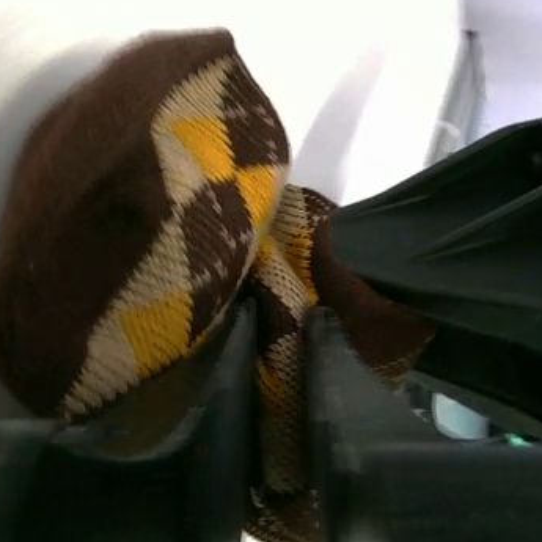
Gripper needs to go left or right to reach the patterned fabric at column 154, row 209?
Left.

